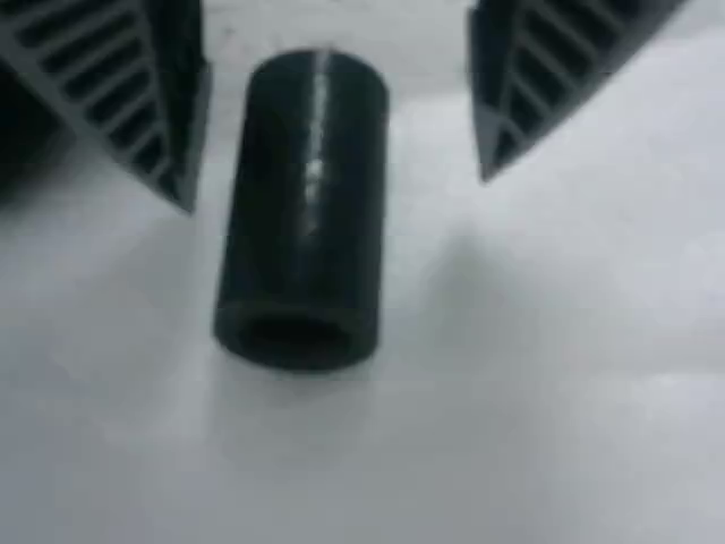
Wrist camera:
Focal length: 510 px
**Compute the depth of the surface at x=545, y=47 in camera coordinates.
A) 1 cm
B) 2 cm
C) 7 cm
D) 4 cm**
C

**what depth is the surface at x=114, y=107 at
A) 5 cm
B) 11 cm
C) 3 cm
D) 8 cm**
D

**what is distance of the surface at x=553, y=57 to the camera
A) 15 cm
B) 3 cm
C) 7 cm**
C

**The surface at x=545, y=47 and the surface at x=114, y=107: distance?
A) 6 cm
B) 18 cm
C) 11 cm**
A

